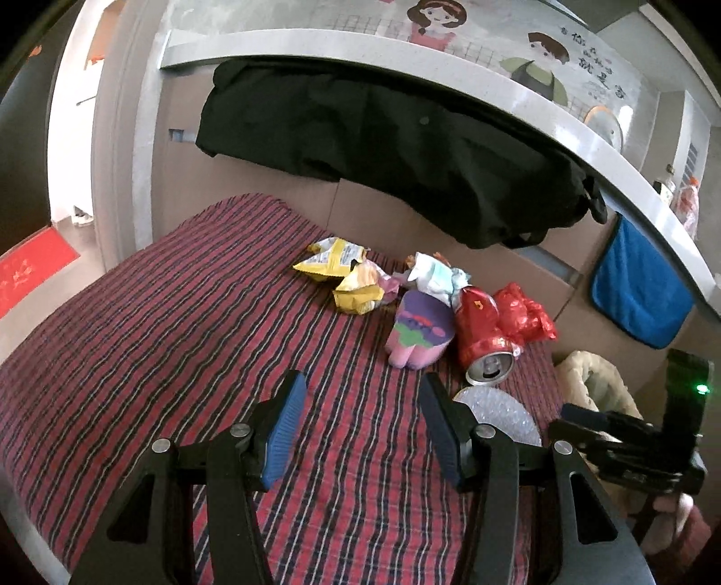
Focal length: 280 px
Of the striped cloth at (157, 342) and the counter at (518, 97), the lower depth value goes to the striped cloth.
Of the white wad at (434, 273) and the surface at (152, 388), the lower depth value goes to the surface at (152, 388).
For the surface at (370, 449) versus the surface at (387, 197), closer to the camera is the surface at (370, 449).
